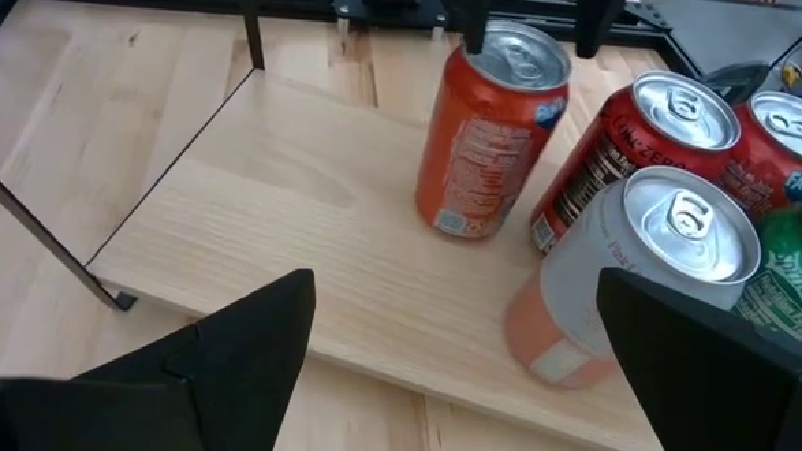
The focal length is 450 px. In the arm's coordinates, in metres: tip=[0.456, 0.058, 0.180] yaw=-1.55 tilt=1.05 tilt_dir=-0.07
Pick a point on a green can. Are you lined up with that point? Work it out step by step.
Green can: at (801, 294)
Where the gripper would land if it went straight down: (383, 443)
Offset right in the image ≈ 0.152 m
Offset up in the image ≈ 0.031 m
Image right, in the arm's axes = (cos(yaw), sin(yaw)) = (cos(-1.55), sin(-1.55)) = (0.021, -1.000)
Image up, in the arm's axes = (-sin(yaw), cos(yaw)) = (1.000, 0.021)
Move = offset right × image right + offset up × image up = 0.152 × (0.021, -1.000) + 0.031 × (1.000, 0.021) = (0.034, -0.151) m
New position = tip + move = (0.456, 0.058) + (0.034, -0.151) = (0.490, -0.093) m
Distance to move = √(0.034² + (-0.151)²) = 0.155 m
Lined up (within 0.02 m)? 0.155 ≥ 0.02, so no
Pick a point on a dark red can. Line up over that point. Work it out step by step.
Dark red can: at (664, 123)
Where the gripper would land if it went straight down: (383, 443)
Offset right in the image ≈ 0.109 m
Offset up in the image ≈ 0.107 m
Image right, in the arm's axes = (cos(yaw), sin(yaw)) = (cos(-1.55), sin(-1.55)) = (0.021, -1.000)
Image up, in the arm's axes = (-sin(yaw), cos(yaw)) = (1.000, 0.021)
Move = offset right × image right + offset up × image up = 0.109 × (0.021, -1.000) + 0.107 × (1.000, 0.021) = (0.109, -0.107) m
New position = tip + move = (0.456, 0.058) + (0.109, -0.107) = (0.565, -0.049) m
Distance to move = √(0.109² + (-0.107)²) = 0.153 m
Lined up to begin with (within 0.02 m)? 0.153 ≥ 0.02, so no
